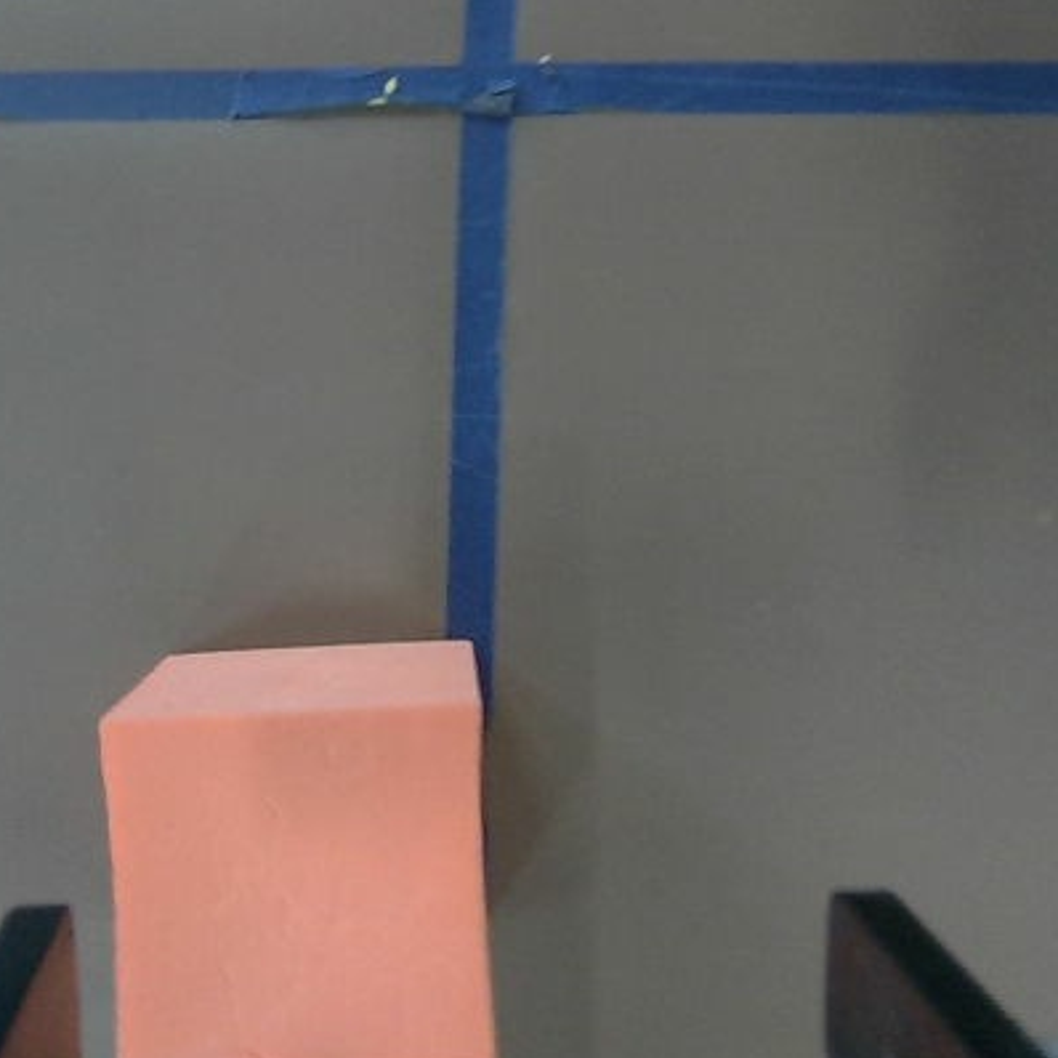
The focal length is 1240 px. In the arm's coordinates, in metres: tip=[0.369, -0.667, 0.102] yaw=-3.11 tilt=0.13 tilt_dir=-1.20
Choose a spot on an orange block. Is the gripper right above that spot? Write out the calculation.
Orange block: at (296, 790)
Spot straight below the gripper: (439, 861)
Error right in the picture ≈ -0.022 m
Error up in the picture ≈ 0.011 m
Picture right, in the arm's axes = (cos(yaw), sin(yaw)) = (cos(-3.11), sin(-3.11)) = (-1.000, -0.032)
Picture up, in the arm's axes = (-sin(yaw), cos(yaw)) = (0.032, -1.000)
Move = error right × picture right + error up × picture up = -0.022 × (-1.000, -0.032) + 0.011 × (0.032, -1.000) = (0.022, -0.010) m
New position = tip + move = (0.369, -0.667) + (0.022, -0.010) = (0.391, -0.677) m
Distance to move = √(0.022² + (-0.010)²) = 0.024 m
Lined up (within 0.02 m)? 0.024 ≥ 0.02, so no
